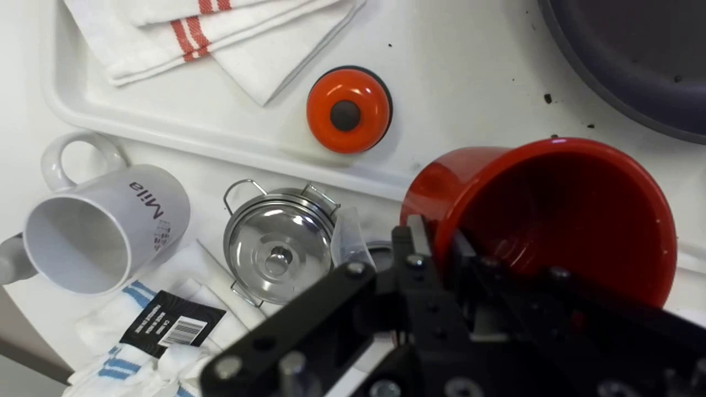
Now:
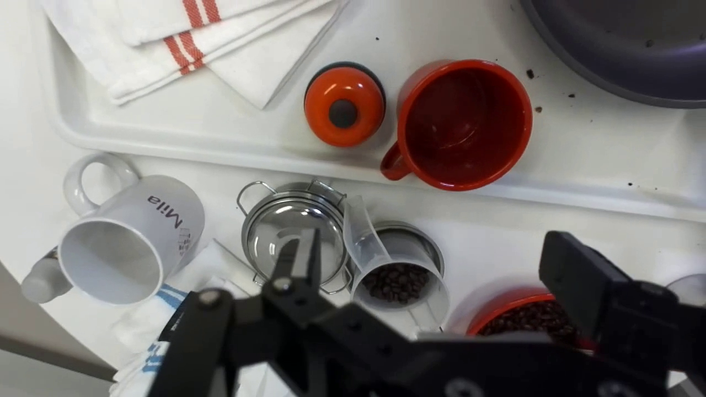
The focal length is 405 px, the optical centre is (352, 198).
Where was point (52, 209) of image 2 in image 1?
[34, 188]
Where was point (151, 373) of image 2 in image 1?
[108, 376]
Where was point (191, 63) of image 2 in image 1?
[195, 50]
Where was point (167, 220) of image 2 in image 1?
[147, 209]
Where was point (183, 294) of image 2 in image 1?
[153, 294]
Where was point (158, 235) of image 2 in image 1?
[133, 223]
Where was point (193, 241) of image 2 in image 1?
[173, 237]
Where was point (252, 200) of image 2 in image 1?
[240, 199]
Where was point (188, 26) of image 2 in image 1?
[197, 12]
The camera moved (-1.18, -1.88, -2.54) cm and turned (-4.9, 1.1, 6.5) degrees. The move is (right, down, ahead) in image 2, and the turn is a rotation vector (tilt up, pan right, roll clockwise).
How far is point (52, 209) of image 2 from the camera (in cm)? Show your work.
Same point in image 1: (34, 188)
Lens distortion: small
Corrected for the turn = (34, 188) rotated by (4.9, -1.1, -6.5) degrees = (20, 190)
Disparity in x = 20 - 52 = -32 px
Pixels from centre = 20 - 352 = -332 px
Depth = (focal length × move right - pixels from centre × move ahead) / disparity = (405 × (-1.18) - (-332) × (-2.54)) / (-32) = (-477.9 - 843.28) / (-32) = -1321.18 / (-32) = 41.3 cm
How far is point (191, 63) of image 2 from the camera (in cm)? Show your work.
Same point in image 1: (195, 50)
Lens distortion: small
Corrected for the turn = (195, 50) rotated by (4.9, -1.1, -6.5) degrees = (162, 28)
Disparity in y = 28 - 63 = -35 px
Pixels from centre = 28 - 198 = -170 px
Depth = (focal length × move down - pixels from centre × move ahead) / disparity = (405 × (-1.88) - (-170) × (-2.54)) / (-35) = (-761.4 - 431.8) / (-35) = -1193.2 / (-35) = 34.1 cm
